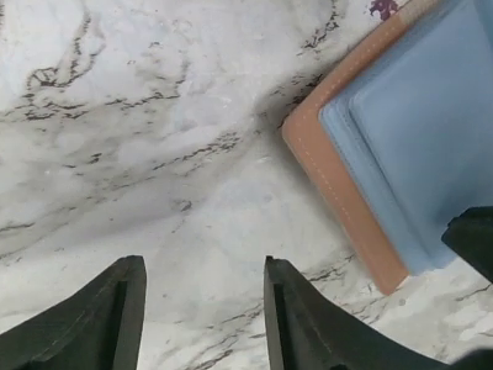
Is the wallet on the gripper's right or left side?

right

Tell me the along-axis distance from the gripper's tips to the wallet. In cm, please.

6.3 cm

